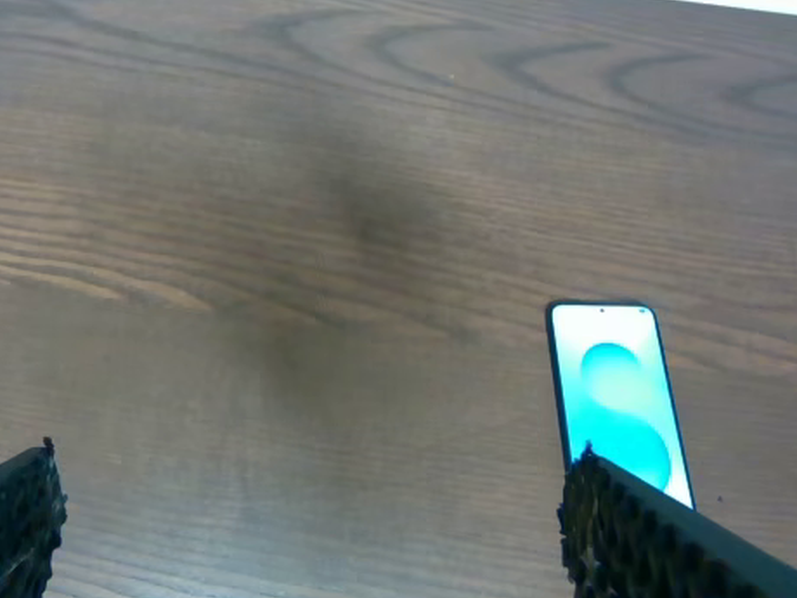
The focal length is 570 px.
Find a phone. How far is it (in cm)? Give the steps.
Location: (614, 394)
Opposite edges: (558, 414), (671, 398)
Size in pixels = sqrt((671 - 558)^2 + (414 - 398)^2) = 114 px
Actual size: about 7.7 cm
Depth = focal length * actual size / size in pixels = 570 * 7.7 / 114 = 38.5 cm
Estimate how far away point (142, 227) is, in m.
0.401
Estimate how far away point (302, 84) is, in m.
0.455
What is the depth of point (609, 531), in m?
0.089
